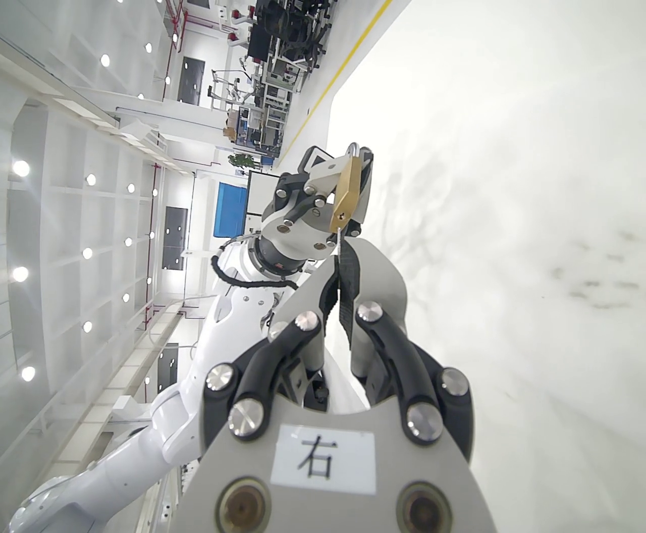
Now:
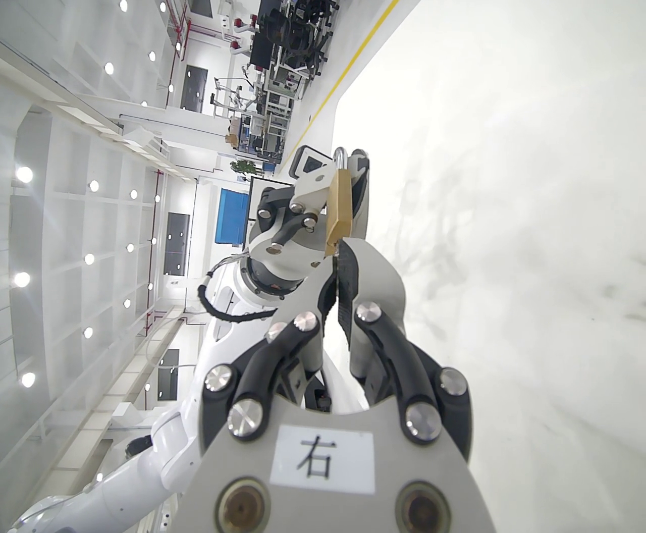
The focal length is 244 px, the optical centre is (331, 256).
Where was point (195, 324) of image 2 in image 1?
[194, 318]
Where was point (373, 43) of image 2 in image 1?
[372, 36]
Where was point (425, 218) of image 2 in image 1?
[408, 212]
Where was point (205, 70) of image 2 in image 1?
[202, 62]
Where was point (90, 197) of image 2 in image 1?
[87, 191]
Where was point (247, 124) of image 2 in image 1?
[245, 117]
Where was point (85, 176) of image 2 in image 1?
[81, 170]
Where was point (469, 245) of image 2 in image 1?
[443, 235]
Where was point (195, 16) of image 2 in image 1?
[192, 7]
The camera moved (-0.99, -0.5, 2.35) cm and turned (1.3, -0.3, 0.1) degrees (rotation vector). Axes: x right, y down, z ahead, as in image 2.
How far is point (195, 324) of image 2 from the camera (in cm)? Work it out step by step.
In image 1: (194, 318)
Lens distortion: too large to triangulate
Estimated depth: about 565.6 cm
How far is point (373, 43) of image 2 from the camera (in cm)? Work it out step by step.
In image 1: (372, 36)
Lens distortion: too large to triangulate
Estimated depth: about 206.6 cm
